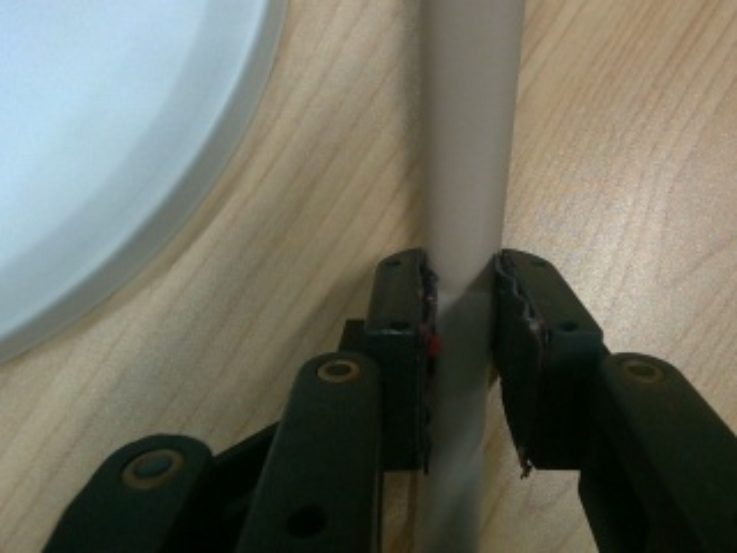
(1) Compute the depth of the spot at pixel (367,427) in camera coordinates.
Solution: 6.1 cm
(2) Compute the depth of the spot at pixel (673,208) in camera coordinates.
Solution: 11.1 cm
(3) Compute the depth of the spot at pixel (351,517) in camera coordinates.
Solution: 4.9 cm
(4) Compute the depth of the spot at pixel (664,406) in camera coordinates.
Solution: 6.0 cm
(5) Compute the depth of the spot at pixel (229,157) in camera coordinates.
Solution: 11.4 cm
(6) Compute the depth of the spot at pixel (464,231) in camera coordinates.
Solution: 8.7 cm
